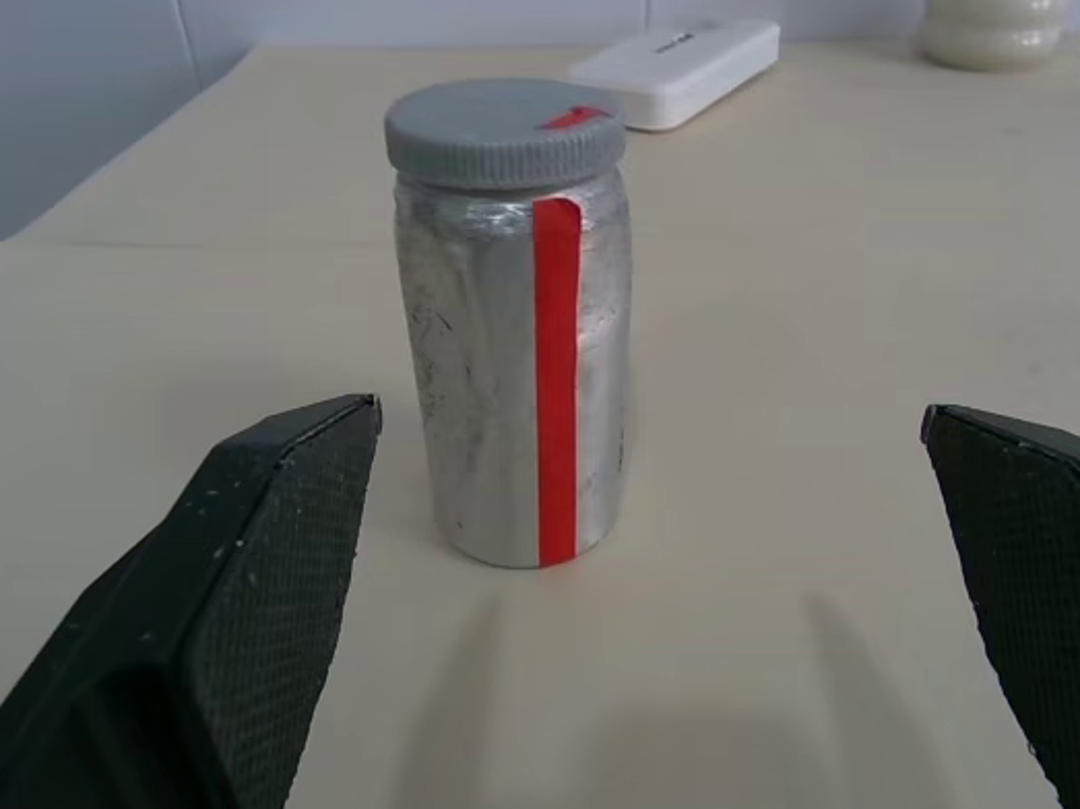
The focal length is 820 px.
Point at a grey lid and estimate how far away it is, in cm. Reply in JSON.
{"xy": [496, 135], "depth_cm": 14.5}
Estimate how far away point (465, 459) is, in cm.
17.8
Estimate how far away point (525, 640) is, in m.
0.176
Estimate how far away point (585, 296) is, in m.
0.161
